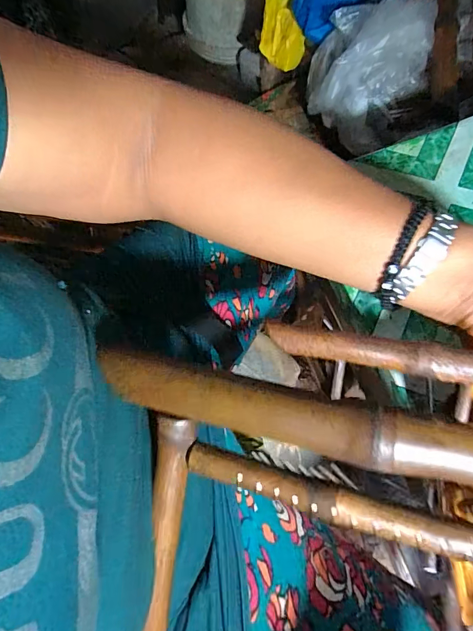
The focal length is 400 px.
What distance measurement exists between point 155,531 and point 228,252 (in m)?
0.284

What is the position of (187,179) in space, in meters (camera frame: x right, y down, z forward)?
(-0.028, -0.080, 0.225)

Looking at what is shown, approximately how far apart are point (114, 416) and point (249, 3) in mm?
1155

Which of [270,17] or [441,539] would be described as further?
[270,17]

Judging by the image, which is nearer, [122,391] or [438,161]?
[122,391]

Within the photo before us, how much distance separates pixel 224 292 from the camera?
458 millimetres

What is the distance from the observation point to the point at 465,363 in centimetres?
20.8

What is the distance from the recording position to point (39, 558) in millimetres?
188

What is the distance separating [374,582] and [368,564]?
17mm

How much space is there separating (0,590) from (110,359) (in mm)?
119

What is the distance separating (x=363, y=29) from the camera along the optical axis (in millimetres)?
497

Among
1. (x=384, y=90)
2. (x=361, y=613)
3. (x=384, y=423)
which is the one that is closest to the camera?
(x=384, y=423)

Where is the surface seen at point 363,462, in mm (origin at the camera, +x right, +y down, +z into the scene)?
(69, 77, 222)

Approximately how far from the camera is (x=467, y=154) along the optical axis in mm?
367

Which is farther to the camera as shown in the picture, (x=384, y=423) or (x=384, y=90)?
(x=384, y=90)

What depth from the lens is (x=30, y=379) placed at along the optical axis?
0.630 feet

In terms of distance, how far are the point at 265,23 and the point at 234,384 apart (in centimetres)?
76.3

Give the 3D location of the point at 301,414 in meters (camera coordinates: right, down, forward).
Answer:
(0.037, 0.054, 0.229)

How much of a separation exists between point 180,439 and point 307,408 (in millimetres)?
86

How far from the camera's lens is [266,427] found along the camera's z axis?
23.7cm

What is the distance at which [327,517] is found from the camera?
234mm

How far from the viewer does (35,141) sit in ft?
0.625

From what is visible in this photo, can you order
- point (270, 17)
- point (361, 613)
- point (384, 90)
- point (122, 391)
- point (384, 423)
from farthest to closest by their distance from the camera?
point (270, 17) > point (384, 90) > point (361, 613) > point (122, 391) > point (384, 423)
